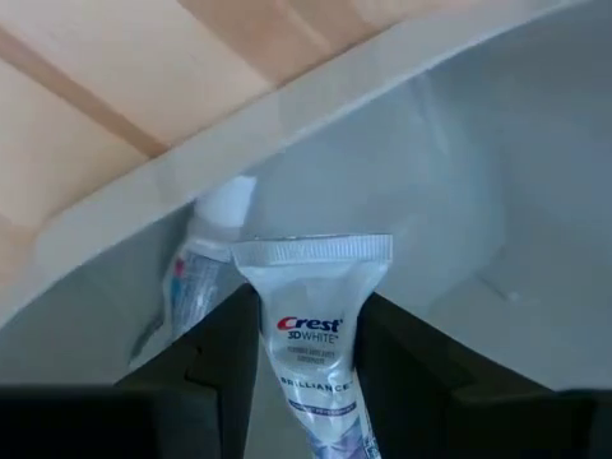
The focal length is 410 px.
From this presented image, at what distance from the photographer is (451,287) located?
0.669ft

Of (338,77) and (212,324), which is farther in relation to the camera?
(338,77)

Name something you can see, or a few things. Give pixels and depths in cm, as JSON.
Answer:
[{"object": "grey bin", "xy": [495, 191], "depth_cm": 18.7}]

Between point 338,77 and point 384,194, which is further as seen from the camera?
point 384,194

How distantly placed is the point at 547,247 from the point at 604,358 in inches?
1.91

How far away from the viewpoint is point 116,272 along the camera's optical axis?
0.15m

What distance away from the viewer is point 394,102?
0.16m

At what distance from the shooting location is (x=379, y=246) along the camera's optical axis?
0.10m

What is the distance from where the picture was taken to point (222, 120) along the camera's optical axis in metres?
0.14

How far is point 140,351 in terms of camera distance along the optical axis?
0.17 meters

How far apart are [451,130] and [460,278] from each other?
73 millimetres

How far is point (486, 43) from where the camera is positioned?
0.514 ft

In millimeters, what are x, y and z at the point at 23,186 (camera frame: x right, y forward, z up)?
(-94, 128, 14)

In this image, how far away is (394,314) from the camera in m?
0.09

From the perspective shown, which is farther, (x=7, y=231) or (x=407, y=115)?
(x=407, y=115)

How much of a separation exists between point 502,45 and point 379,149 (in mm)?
58

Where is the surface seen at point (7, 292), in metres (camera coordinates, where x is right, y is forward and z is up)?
(-0.109, 0.140, -0.023)
